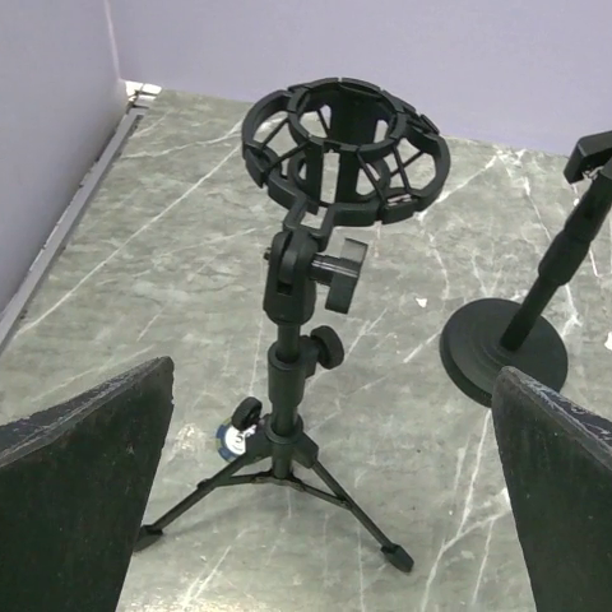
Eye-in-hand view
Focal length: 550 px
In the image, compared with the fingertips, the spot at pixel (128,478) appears lower.
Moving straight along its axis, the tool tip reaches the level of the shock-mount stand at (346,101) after 16.5 centimeters.
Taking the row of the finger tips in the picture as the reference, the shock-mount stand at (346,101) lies above it.
